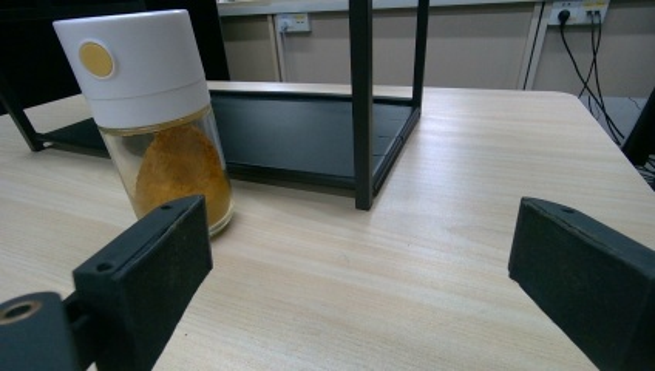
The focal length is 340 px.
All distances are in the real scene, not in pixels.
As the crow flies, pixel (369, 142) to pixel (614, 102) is 156.4 cm.
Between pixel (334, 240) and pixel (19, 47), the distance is 126.6 cm.
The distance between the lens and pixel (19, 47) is 99.1 cm.
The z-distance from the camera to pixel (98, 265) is 6.2 cm.
